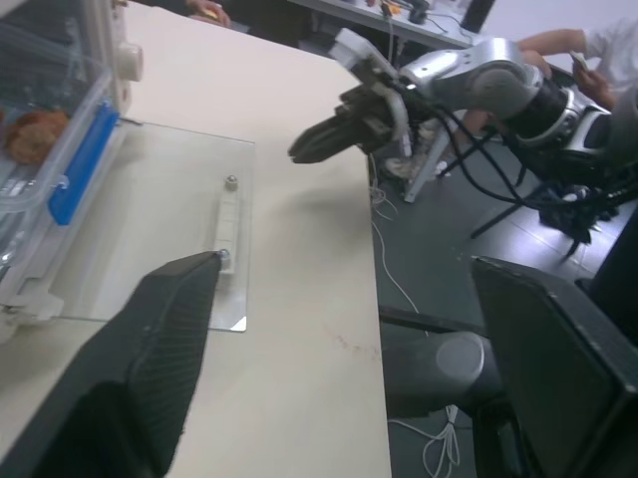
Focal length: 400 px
Between the surface at (629, 430) and the surface at (487, 69), the one closer to the camera is the surface at (629, 430).
The distance separating the surface at (513, 309) and the surface at (487, 69) is roughly 0.343 m.
The picture puts the surface at (433, 94) at a depth of 0.376 m.
Of the surface at (37, 235) and the surface at (513, 309), the camera is farther from the surface at (37, 235).
The z-distance from the camera to the surface at (570, 116) is 0.377 m.
From where the picture was taken, the surface at (195, 224) is about 0.365 m away.
